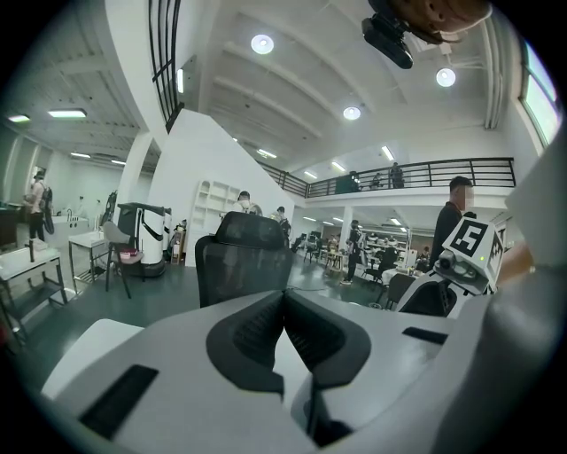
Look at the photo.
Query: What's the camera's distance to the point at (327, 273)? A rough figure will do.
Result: Estimated at 455 centimetres.
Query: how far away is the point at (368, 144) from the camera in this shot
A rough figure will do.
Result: About 526 centimetres.
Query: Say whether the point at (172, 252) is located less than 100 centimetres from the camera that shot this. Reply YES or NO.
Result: NO
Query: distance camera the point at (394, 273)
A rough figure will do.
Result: Around 175 centimetres.
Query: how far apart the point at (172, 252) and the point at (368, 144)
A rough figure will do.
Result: The distance is about 844 centimetres.
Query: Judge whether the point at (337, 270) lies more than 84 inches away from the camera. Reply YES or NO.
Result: YES
